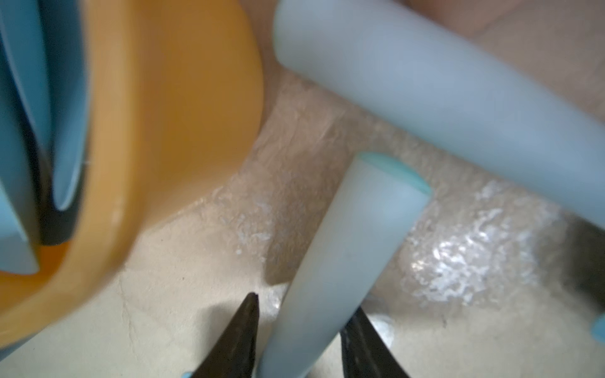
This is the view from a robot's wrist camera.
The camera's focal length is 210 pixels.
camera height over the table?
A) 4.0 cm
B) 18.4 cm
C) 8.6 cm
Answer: C)
